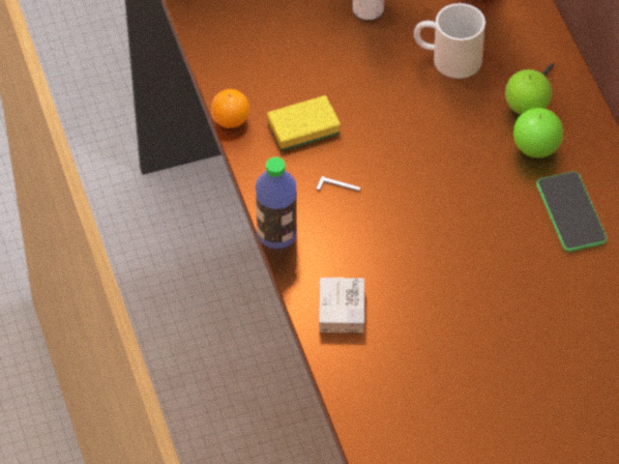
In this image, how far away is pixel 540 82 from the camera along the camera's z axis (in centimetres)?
430.5

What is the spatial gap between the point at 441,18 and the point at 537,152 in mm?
301

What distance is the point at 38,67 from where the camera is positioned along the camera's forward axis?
402.1 cm

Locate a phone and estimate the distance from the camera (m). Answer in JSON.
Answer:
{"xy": [572, 212], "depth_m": 4.215}

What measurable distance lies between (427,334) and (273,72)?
0.600 meters

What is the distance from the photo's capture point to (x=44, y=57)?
549.7 centimetres

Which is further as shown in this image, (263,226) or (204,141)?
(204,141)

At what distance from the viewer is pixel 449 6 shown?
437.1 cm

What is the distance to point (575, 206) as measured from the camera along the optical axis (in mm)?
4223

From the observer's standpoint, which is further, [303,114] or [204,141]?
[204,141]

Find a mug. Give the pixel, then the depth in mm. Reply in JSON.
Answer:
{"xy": [456, 40], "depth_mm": 4327}

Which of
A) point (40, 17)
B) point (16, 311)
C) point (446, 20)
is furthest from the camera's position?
point (40, 17)

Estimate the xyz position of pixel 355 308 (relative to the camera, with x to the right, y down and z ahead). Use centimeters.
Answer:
(7.2, 12.1, 407.5)

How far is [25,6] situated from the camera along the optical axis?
558.7 cm

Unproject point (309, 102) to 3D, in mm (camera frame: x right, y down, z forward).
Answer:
(1, -216, 4335)

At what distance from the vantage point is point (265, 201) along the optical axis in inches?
161.14

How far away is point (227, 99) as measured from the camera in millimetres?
4299

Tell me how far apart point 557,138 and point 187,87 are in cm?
110.2

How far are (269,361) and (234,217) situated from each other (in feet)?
1.179
